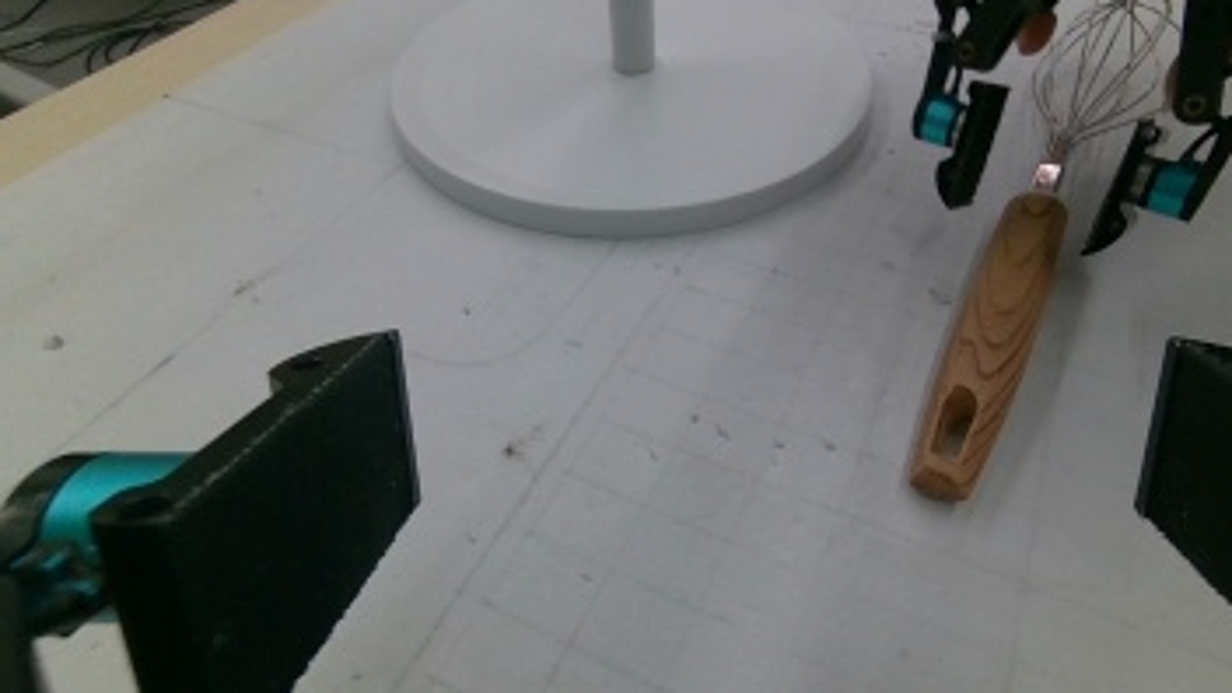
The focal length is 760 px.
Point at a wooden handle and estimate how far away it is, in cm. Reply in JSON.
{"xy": [992, 341], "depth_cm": 21.8}
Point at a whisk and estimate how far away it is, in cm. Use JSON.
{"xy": [1100, 68], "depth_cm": 36.9}
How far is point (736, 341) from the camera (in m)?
0.24
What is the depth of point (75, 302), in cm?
24.9
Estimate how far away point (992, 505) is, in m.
0.20
